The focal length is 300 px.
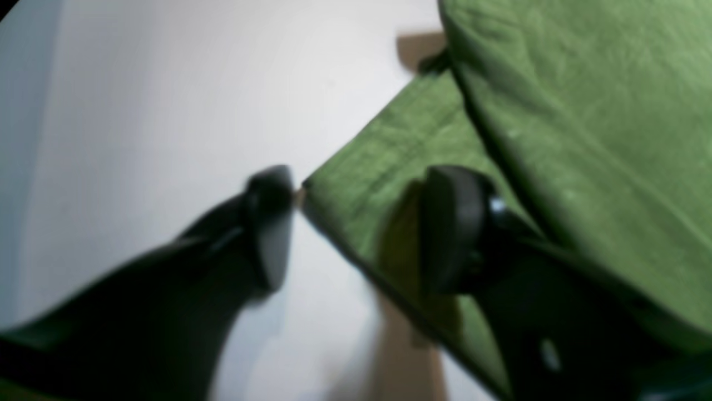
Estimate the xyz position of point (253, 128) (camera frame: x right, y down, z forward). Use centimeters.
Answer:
(-4.6, -3.2, 12.8)

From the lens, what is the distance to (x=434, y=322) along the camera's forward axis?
4.59 inches

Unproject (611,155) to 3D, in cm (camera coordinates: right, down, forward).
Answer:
(11.4, -2.2, 13.7)

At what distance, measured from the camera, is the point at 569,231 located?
12.5 centimetres

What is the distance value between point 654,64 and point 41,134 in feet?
0.937

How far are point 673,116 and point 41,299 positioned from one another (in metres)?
0.285

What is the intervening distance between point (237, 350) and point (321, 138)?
0.089 m

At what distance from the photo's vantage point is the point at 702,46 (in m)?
0.159

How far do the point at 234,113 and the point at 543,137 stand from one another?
13.4cm

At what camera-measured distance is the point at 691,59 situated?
15.6cm

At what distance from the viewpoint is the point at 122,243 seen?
0.375ft

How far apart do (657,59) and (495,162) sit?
113 millimetres

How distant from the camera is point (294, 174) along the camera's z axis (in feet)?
0.412

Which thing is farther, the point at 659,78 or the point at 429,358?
the point at 659,78

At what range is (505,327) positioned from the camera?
7.9 centimetres

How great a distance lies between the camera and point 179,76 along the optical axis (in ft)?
0.425

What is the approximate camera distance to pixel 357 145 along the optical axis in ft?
0.418

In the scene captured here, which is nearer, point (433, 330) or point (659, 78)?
point (433, 330)

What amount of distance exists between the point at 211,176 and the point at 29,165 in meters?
0.070

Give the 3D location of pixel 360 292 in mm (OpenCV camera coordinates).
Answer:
(-1, 35, 119)

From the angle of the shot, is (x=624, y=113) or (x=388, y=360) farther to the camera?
(x=624, y=113)
